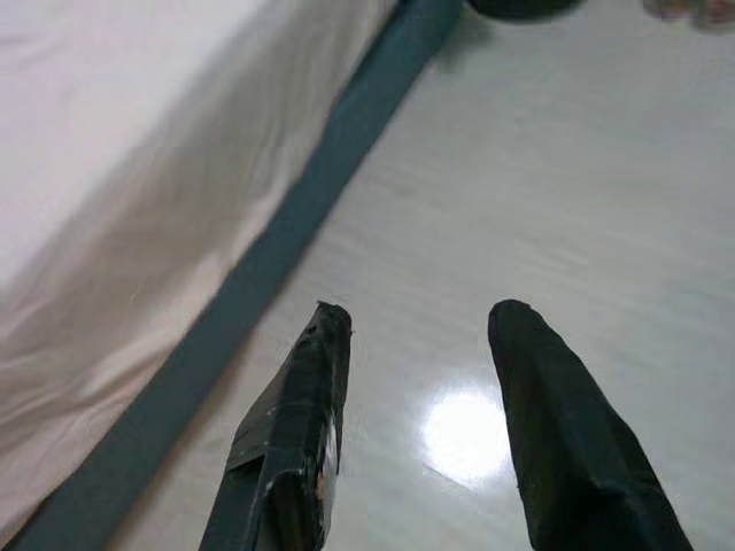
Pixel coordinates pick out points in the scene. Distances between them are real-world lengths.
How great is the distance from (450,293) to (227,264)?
16.55 inches

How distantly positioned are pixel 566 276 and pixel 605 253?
0.088m

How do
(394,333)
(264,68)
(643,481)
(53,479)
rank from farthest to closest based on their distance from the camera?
1. (394,333)
2. (264,68)
3. (53,479)
4. (643,481)

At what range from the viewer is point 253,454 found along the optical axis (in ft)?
0.215

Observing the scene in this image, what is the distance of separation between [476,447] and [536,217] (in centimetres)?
45.7

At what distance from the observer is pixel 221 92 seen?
2.205 ft

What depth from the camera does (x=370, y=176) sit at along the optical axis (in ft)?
3.453

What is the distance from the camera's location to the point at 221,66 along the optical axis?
690 millimetres

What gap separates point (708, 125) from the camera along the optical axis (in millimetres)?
939

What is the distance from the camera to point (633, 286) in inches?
34.27

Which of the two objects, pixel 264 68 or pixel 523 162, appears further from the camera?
pixel 523 162

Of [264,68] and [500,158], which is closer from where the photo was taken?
[264,68]

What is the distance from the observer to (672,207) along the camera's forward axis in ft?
2.961

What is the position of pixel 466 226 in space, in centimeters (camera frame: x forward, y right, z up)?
(95.9, 19.6, 9.6)

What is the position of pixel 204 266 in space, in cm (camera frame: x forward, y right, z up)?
(71.4, -25.3, 1.1)

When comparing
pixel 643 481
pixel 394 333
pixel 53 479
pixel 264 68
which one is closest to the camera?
pixel 643 481

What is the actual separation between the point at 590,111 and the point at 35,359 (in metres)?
1.076

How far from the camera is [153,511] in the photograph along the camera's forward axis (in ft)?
2.850

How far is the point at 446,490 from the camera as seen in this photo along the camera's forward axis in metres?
0.785

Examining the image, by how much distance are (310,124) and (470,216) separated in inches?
14.60

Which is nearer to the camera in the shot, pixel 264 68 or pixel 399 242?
pixel 264 68

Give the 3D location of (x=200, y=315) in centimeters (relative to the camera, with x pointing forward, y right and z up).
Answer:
(73.1, -26.6, -6.5)

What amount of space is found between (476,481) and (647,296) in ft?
1.517
